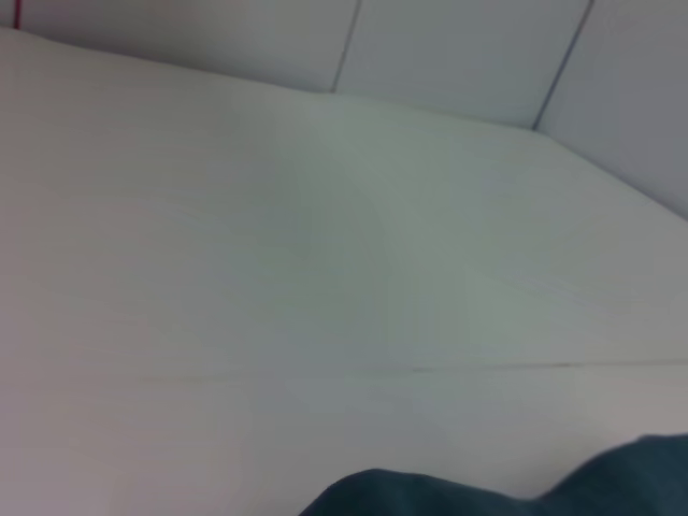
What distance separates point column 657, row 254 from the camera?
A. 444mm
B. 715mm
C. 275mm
B
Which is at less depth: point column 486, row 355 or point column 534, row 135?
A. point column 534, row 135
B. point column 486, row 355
B
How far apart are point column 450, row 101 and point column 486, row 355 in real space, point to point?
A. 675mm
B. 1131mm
A
